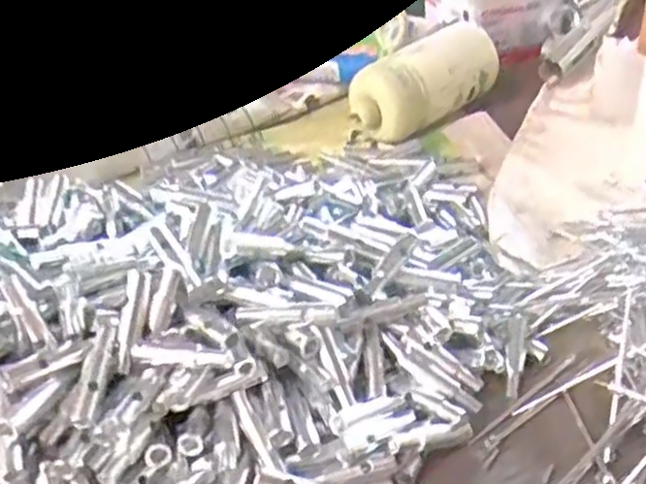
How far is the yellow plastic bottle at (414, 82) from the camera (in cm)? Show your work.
Edges: (353, 116), (492, 40)
Real size ≈ 13.8 cm
Size in the image = √((492 - 353)² + (116 - 40)²) = 158 px
Focal length ≈ 740 px
Distance from the camera = focal length × real size / size in the image = 740 × 13.8 / 158 = 64.6 cm
